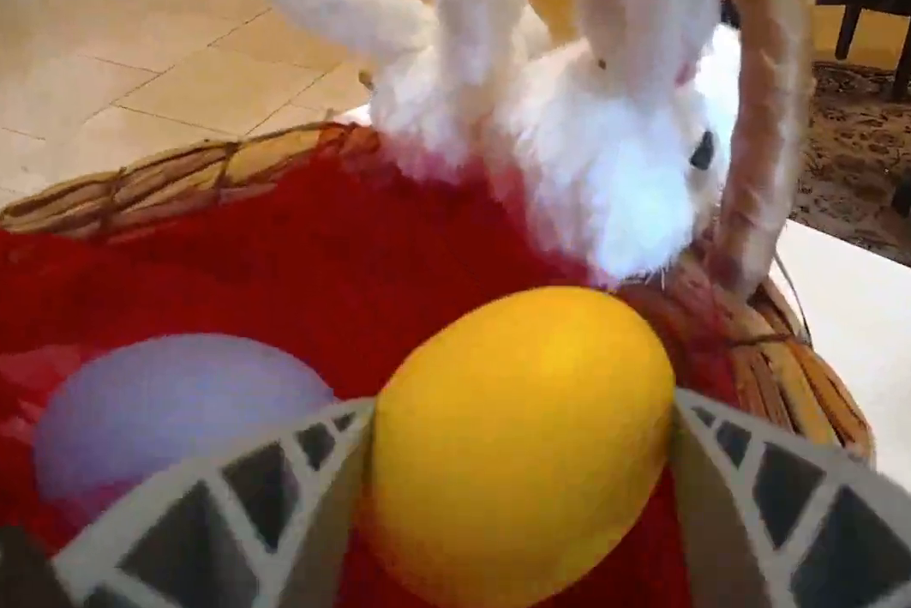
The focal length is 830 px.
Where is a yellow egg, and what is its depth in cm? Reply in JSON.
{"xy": [521, 427], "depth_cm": 11.1}
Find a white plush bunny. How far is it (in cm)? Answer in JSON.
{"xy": [445, 61], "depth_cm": 19.6}
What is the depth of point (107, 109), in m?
2.052
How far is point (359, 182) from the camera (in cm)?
22.1
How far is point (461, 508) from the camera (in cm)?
10.6
